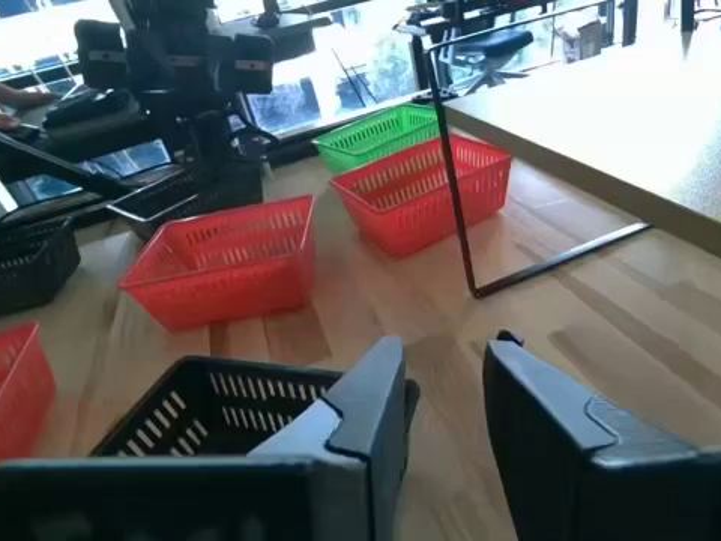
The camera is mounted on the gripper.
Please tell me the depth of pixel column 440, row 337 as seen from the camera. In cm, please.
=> 34.8 cm
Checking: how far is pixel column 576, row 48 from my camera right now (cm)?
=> 415.4 cm
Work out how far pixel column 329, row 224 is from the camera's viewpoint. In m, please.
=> 0.547 m
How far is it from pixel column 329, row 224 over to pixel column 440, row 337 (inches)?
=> 9.4 in
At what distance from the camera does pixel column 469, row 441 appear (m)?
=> 0.269 m
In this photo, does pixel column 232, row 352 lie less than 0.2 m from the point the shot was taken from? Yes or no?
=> no
